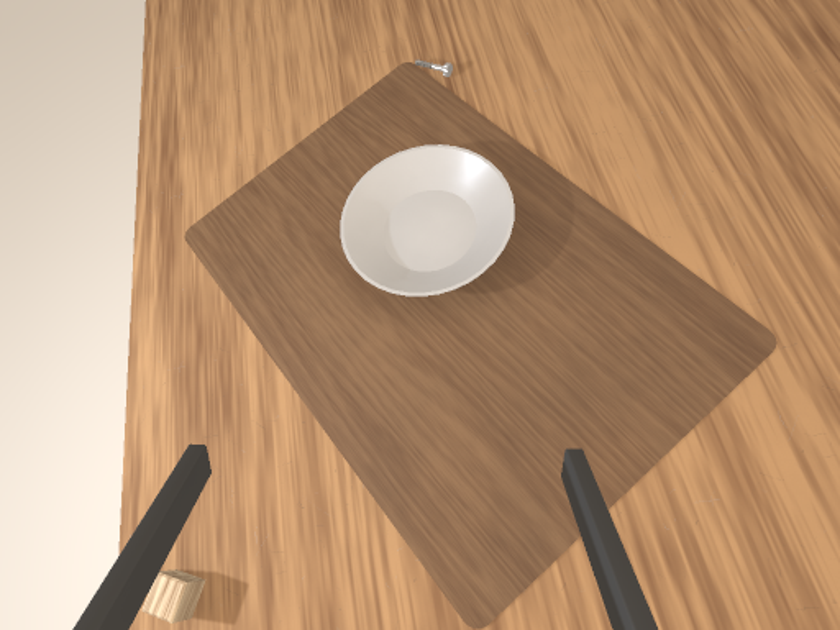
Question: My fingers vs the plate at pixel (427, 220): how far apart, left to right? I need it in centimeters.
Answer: It comes to 1.4 centimetres right.

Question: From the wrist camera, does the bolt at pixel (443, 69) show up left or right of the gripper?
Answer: Right, as far as I can tell.

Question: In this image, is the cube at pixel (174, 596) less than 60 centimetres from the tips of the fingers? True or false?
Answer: True

